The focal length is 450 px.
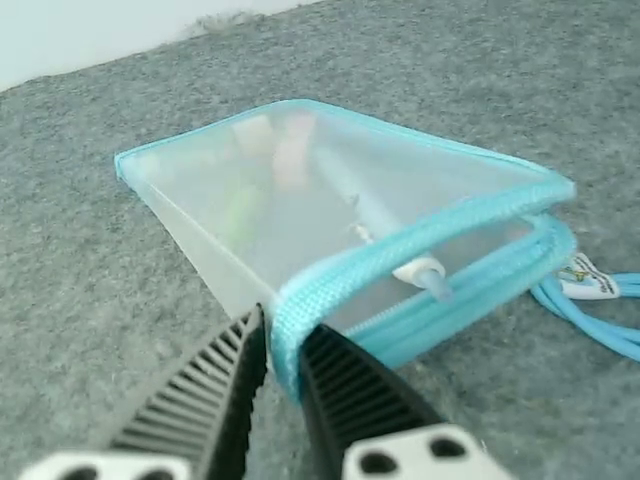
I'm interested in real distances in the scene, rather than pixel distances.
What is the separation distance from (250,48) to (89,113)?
0.443ft

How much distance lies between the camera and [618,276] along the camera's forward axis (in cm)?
20.3

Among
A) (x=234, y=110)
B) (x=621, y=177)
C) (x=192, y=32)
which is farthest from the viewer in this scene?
(x=192, y=32)

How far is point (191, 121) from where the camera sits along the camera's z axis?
319 mm

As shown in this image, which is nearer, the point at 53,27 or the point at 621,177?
the point at 621,177

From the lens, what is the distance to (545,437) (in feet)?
0.55

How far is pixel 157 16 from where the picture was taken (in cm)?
37.6

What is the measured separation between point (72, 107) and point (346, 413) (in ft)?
1.17

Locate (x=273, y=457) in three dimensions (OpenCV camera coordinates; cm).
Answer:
(-1.8, 8.5, 17.7)

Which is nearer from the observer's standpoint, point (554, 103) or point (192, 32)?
point (554, 103)

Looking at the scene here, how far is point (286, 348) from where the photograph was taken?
113 millimetres

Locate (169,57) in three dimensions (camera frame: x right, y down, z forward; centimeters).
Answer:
(-12.4, -15.3, 37.8)

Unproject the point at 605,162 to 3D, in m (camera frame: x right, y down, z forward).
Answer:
(0.156, -0.043, 0.247)

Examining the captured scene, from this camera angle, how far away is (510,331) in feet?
0.64

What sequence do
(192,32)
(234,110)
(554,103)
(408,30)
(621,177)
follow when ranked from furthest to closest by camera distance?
(192,32) → (408,30) → (234,110) → (554,103) → (621,177)

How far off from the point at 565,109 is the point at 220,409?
0.28m

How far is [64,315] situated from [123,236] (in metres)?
0.05

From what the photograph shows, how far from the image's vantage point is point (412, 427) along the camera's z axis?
0.270ft

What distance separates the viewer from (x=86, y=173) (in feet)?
0.98

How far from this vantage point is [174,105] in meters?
0.33

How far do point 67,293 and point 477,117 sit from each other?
25.9cm

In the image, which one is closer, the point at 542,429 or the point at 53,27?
the point at 542,429

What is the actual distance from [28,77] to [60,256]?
216mm
